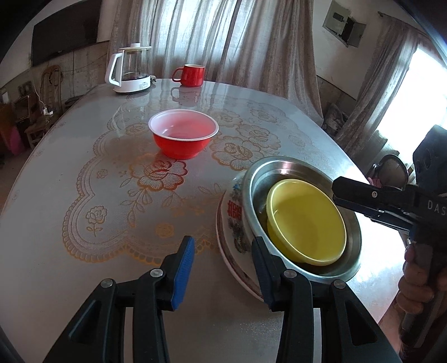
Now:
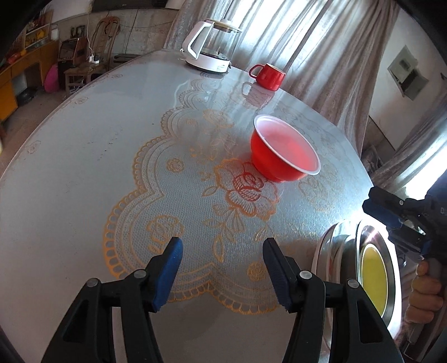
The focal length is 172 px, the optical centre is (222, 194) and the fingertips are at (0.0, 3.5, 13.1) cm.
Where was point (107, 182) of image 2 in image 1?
[63, 198]
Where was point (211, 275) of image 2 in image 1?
[127, 238]
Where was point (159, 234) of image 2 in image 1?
[93, 218]
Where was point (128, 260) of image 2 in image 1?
[77, 239]
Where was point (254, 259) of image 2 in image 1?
[162, 221]
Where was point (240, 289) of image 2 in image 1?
[151, 245]
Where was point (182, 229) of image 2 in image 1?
[106, 212]
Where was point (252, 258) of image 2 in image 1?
[160, 221]
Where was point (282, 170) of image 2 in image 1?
[184, 148]
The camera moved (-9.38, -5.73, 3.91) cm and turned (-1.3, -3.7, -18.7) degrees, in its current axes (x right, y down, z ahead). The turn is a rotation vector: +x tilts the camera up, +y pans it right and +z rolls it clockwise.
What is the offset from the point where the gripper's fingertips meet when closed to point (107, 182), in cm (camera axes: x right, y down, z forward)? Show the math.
Match in image 1: (63, 198)
Lens distortion: too large to triangulate
Depth ≈ 13.7 cm
Right of the camera ≈ -10.9 cm
Down from the camera ≈ -1.1 cm
Offset = (right, down, depth) - fingertips = (-10.9, -1.1, 13.7) - (0.0, 3.5, 13.1) = (-10.9, -4.6, 0.6) cm
Between the fingers? no
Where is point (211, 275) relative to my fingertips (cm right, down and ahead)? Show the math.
Match in image 1: (127, 238)
Lens distortion: too large to triangulate
Depth ≈ 13.3 cm
Right of the camera ≈ -0.9 cm
Down from the camera ≈ 6.8 cm
Offset = (right, down, depth) - fingertips = (-0.9, 6.8, 13.3) - (0.0, 3.5, 13.1) = (-0.9, 3.3, 0.2) cm
Between the fingers? no
